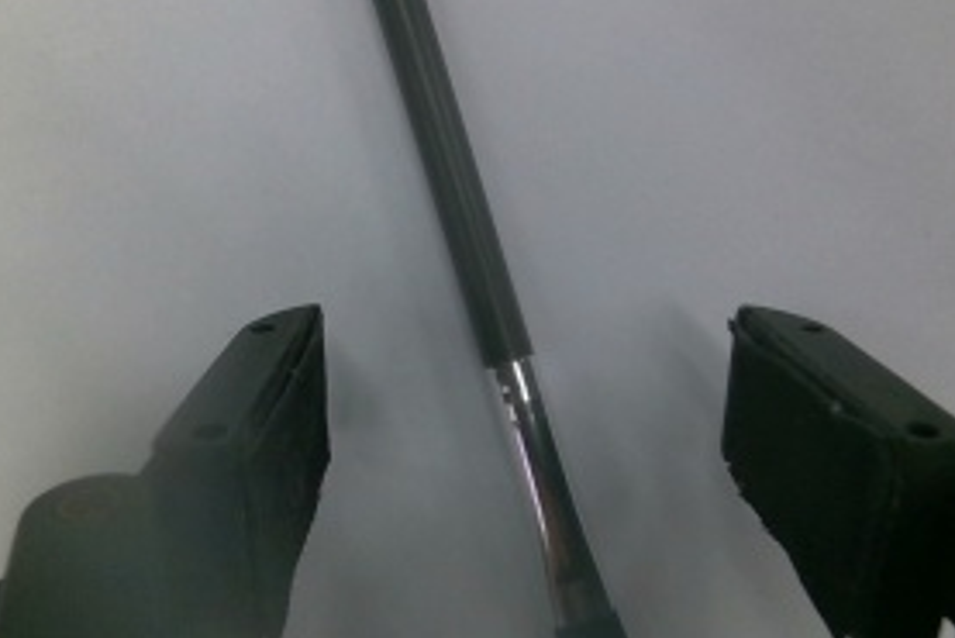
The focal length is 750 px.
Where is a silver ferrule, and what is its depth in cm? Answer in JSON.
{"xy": [577, 584], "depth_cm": 11.3}
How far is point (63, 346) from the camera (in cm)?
11.0
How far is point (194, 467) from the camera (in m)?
0.06
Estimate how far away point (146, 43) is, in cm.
11.0
